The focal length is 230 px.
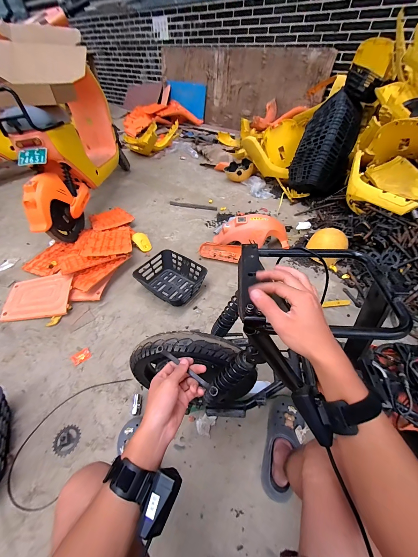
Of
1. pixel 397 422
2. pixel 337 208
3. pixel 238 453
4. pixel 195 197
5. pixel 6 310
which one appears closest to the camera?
pixel 397 422

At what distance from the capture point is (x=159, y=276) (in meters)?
1.305

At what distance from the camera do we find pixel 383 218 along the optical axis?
1336 millimetres

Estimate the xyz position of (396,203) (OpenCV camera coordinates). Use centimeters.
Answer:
(94.4, -37.8, 115.5)

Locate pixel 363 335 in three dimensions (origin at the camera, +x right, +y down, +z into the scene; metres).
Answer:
(0.236, 0.086, 0.349)

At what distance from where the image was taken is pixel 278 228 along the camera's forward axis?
1.326 m

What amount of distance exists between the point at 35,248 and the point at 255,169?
1808 mm

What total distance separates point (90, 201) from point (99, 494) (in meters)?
1.951

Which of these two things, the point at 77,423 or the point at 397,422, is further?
the point at 77,423

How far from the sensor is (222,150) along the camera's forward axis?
7.802ft

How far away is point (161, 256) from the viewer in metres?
1.302

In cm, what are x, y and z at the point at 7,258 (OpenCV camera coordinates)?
(-127.3, -12.9, 144.9)

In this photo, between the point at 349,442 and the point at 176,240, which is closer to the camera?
the point at 349,442

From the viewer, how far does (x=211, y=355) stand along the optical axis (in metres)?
0.588

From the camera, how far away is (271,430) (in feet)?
2.479

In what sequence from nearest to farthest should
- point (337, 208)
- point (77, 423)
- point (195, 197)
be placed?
point (77, 423), point (337, 208), point (195, 197)

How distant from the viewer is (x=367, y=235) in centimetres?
129.5

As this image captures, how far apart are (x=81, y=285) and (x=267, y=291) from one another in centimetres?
116.6

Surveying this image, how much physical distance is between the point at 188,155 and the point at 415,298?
2.412 m

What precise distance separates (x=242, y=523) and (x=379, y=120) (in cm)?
207.5

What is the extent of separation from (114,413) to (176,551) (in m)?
0.422

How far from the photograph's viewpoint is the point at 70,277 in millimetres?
1226

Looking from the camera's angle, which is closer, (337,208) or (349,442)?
(349,442)
